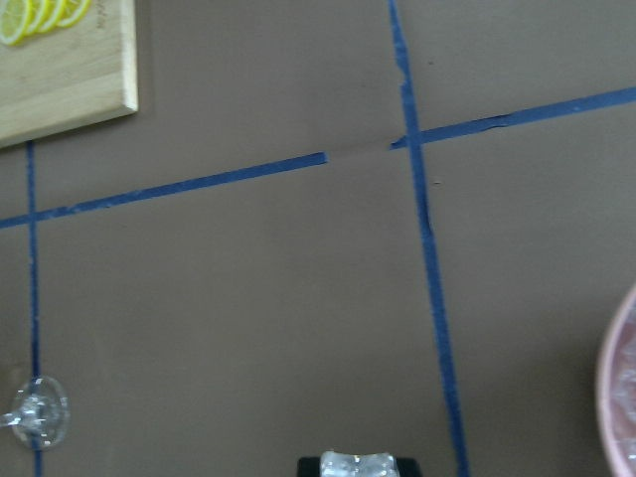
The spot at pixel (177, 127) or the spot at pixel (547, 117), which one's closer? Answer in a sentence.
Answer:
When the spot at pixel (547, 117) and the spot at pixel (177, 127) are compared by distance to the camera, the closer is the spot at pixel (547, 117).
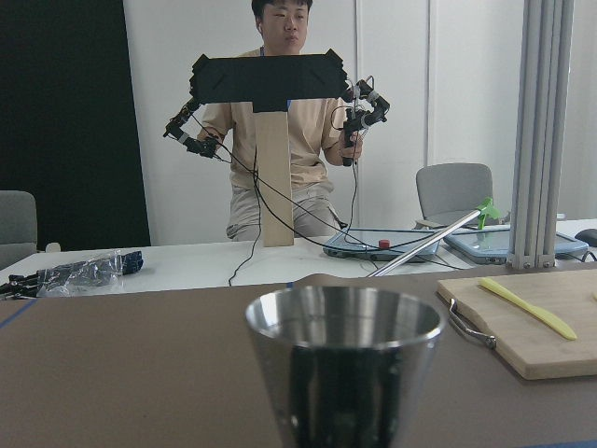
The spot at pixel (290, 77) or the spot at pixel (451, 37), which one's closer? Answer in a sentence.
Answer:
When the spot at pixel (451, 37) and the spot at pixel (290, 77) are compared by distance to the camera, the closer is the spot at pixel (290, 77).
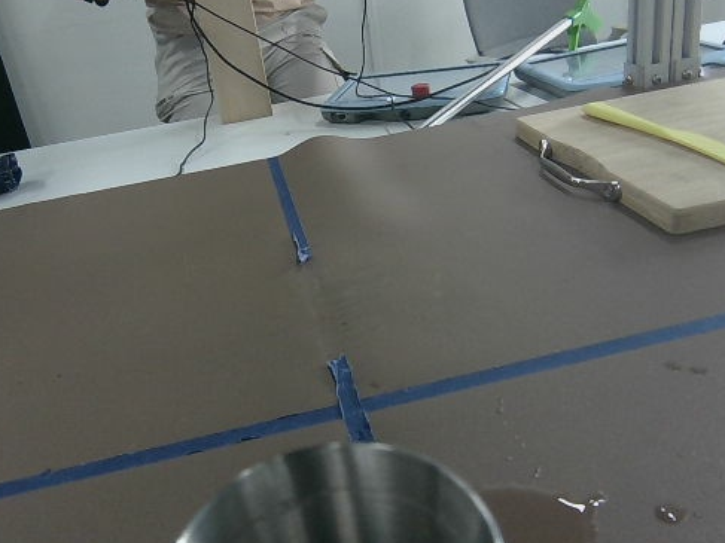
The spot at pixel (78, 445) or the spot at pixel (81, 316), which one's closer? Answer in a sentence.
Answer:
When the spot at pixel (81, 316) and the spot at pixel (78, 445) are compared by distance to the camera, the closer is the spot at pixel (78, 445).
